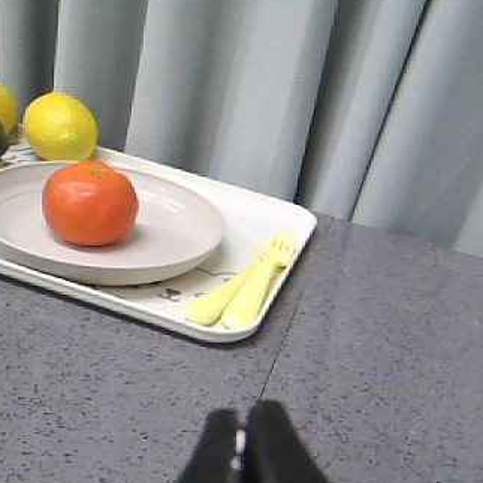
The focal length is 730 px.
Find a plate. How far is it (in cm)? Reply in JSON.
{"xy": [177, 232], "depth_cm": 63.7}
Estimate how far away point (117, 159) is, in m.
0.745
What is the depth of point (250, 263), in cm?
60.3
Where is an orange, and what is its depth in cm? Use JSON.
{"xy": [90, 202], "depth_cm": 54.4}
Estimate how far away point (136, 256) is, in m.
0.577
